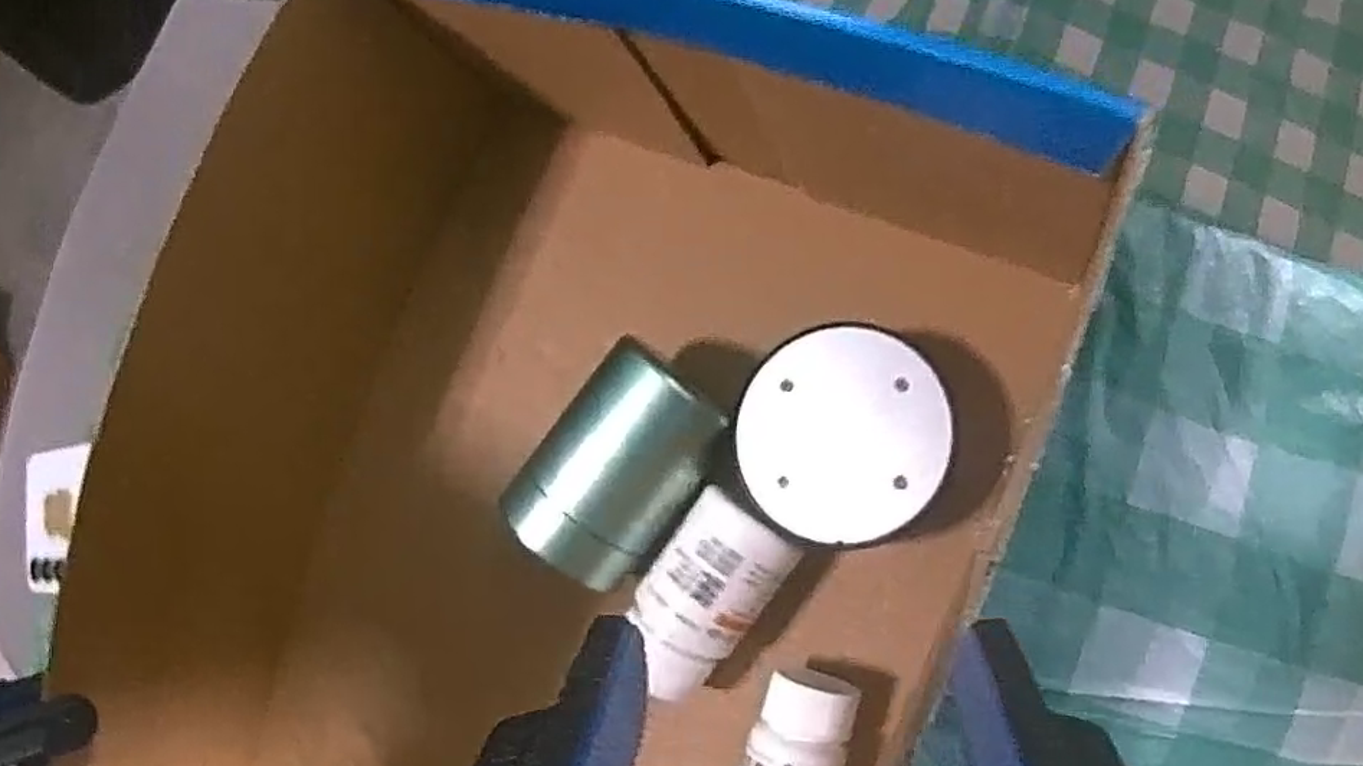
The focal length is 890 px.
Which direction must the cardboard box at (374, 297) be moved, horizontally, to be centred in the photograph?
right
To head to the cardboard box at (374, 297), should the small pill bottle at (792, 765) move down or up in the image?
up
Does the green metal canister have a width smaller than 3 centimeters? True or false?
false
Which direction, right or left, would a robot push the green metal canister to get it to the cardboard box at (374, 297)?
left
one word, left or right: which side of the round silver disc is the green metal canister on in the picture?
left
For grasp planning: is the width of the round silver disc less than 8 centimeters? True or false?
true
For the cardboard box at (374, 297) to end up at the larger white bottle at (713, 592), does it shift right or left?
right
Taking the cardboard box at (374, 297) as the reference point, is the small pill bottle at (792, 765) to the right or to the left in the picture?
right
